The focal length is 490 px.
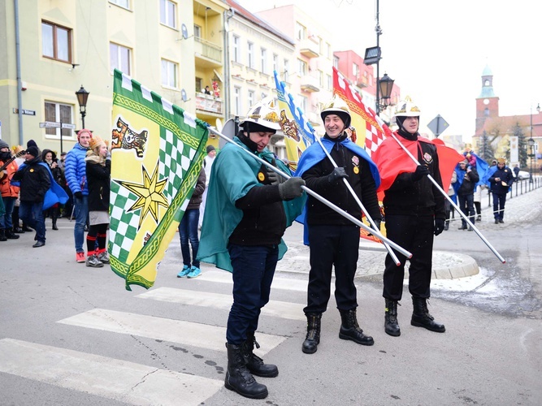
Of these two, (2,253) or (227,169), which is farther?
(2,253)

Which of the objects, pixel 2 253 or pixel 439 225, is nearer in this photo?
pixel 439 225

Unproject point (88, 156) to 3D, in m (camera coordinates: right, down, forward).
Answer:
(-2.76, -0.71, 7.40)

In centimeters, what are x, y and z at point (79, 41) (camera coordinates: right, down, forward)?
(-789, -663, 2008)

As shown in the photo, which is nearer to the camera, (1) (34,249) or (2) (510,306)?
(2) (510,306)

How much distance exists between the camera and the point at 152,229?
12.5 ft

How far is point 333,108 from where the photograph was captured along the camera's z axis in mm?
4401

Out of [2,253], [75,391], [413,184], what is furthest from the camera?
[2,253]

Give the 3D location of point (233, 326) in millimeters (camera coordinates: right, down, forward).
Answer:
(-269, 886, 3510)

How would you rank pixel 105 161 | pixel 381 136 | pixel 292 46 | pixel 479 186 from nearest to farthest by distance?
pixel 381 136 < pixel 105 161 < pixel 479 186 < pixel 292 46

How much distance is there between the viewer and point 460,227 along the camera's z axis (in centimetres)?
1390

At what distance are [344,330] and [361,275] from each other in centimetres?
279

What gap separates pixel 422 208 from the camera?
4926mm

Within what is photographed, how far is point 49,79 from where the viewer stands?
19022 mm

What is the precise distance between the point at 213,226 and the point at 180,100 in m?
23.3

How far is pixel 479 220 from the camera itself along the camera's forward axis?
15351 mm

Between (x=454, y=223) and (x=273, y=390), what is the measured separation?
1283cm

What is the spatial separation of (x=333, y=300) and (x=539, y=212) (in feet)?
50.6

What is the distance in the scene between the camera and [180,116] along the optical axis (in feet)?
12.8

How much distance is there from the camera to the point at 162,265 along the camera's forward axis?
8.03 metres

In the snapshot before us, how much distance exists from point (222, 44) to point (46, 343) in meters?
28.2

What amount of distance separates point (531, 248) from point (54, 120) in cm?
1744

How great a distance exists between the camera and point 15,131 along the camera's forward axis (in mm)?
17930
